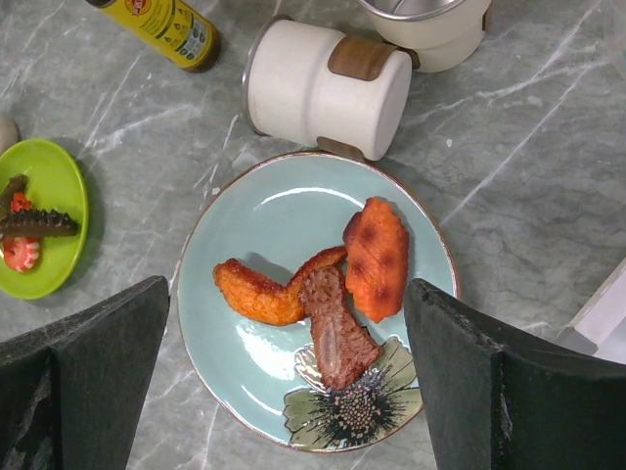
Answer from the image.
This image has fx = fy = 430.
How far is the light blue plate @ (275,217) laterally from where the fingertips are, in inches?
0.6in to the left
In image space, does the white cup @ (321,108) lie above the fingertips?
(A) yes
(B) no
(A)
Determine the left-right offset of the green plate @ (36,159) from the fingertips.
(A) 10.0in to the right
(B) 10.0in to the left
(B)
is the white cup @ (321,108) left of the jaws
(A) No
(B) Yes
(A)
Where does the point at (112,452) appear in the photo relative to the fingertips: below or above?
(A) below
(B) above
(A)
